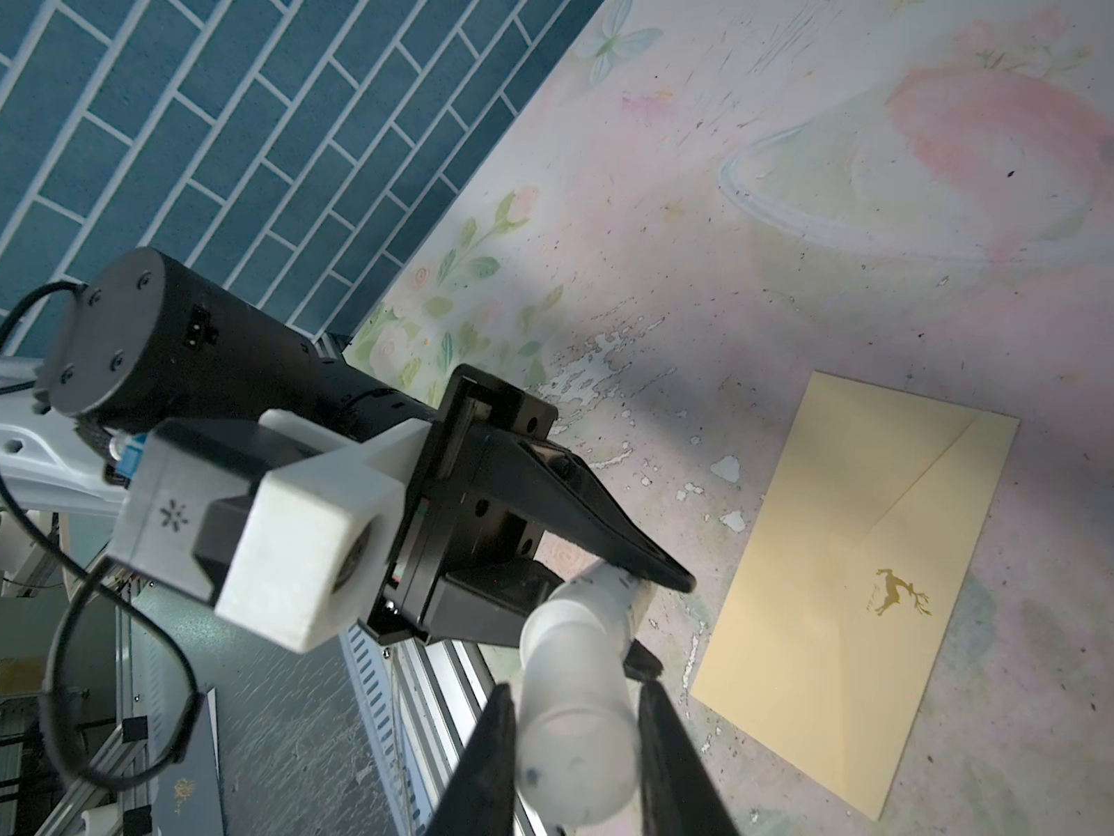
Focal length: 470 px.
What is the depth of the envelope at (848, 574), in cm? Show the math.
Real size ≈ 22.1 cm
Edges: (784, 757), (912, 395)
Apparent size = √((912 − 784)² + (757 − 395)²) = 384 px
Distance from the camera = focal length × real size / apparent size = 470 × 22.1 / 384 = 27.0 cm
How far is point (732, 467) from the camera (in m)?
0.34
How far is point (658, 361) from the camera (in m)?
0.40
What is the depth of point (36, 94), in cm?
41.4
